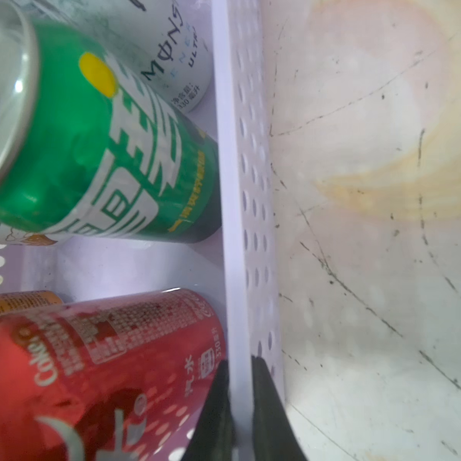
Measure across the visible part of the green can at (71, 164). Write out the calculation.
Physical size ≈ 6.0 cm
Edge pixels: (45, 232), (114, 58)
Apparent size = √((114 - 45)² + (232 - 58)²) = 187 px
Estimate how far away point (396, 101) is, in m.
0.138
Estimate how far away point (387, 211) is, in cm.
13.3
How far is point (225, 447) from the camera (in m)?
0.065
